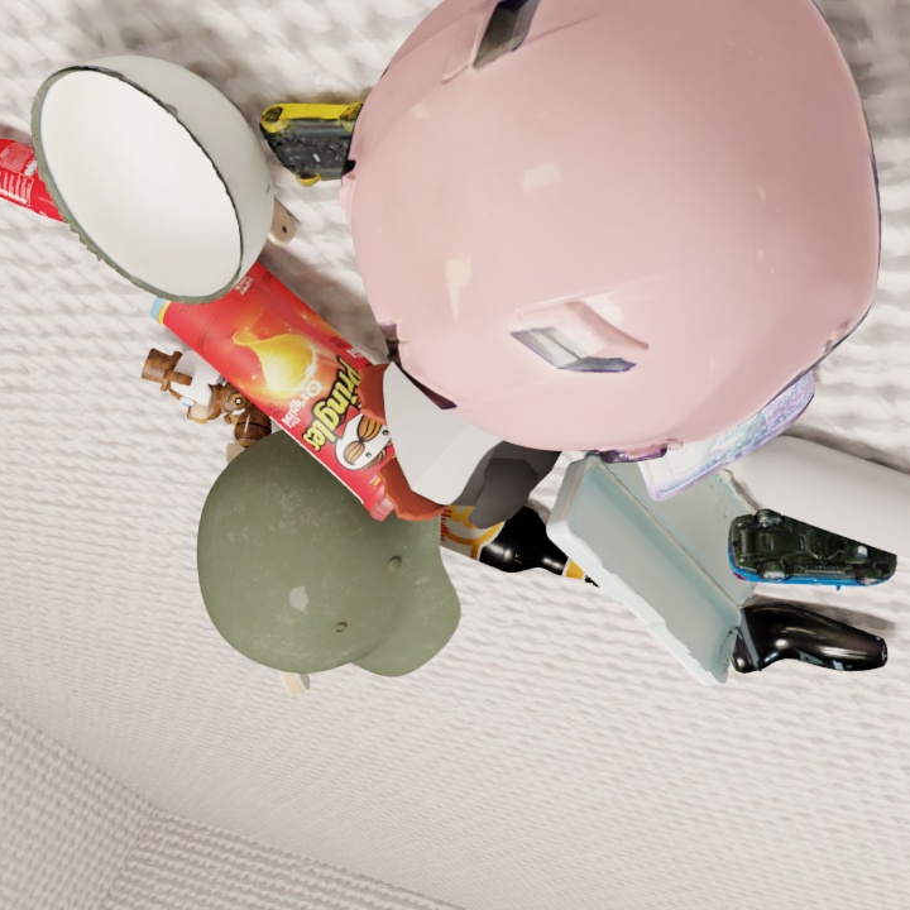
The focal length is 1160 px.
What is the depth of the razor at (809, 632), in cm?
95.8
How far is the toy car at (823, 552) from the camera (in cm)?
81.9
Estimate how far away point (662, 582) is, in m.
0.79
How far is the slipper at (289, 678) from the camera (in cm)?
112.0
